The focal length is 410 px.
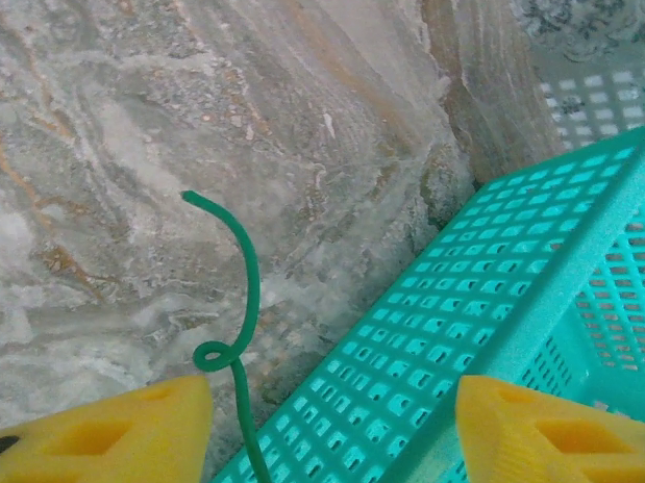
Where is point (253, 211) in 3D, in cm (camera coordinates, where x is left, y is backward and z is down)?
(2.9, -17.6, -1.3)

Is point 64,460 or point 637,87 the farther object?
point 637,87

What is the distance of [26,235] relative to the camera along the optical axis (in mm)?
139

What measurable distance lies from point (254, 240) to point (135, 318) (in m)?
0.056

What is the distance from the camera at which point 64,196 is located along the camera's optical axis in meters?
0.143

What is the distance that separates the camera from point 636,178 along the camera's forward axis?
12.1 cm

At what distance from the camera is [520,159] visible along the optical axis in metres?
0.252

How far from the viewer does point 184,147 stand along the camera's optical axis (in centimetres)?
16.0

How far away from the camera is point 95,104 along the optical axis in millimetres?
145

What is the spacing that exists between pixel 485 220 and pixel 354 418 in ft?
0.369

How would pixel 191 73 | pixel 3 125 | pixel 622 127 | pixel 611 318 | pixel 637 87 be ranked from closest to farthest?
pixel 3 125 → pixel 191 73 → pixel 637 87 → pixel 622 127 → pixel 611 318

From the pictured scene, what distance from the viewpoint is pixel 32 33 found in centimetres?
13.4

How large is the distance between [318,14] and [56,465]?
185 millimetres

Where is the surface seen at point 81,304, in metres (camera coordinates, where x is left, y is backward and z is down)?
(0.088, -0.149, 0.023)

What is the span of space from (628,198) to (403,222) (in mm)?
106

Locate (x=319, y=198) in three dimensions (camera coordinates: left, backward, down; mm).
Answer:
(1, -189, -20)

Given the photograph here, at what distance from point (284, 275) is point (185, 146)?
0.225 feet

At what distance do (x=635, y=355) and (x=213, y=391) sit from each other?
0.276 metres

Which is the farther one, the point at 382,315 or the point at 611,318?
the point at 611,318

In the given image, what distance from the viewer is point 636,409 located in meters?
0.277

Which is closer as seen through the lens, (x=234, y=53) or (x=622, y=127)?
(x=234, y=53)

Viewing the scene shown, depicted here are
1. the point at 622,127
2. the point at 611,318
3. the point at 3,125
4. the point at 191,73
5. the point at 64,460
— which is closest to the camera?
the point at 64,460

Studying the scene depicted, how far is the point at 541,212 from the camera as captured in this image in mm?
160
